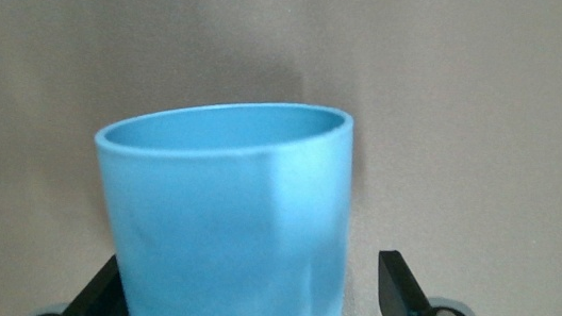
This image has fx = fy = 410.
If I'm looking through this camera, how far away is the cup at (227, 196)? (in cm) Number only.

10.2

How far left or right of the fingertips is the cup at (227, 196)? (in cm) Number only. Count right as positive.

-0.4

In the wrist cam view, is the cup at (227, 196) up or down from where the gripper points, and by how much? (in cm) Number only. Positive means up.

+4.6

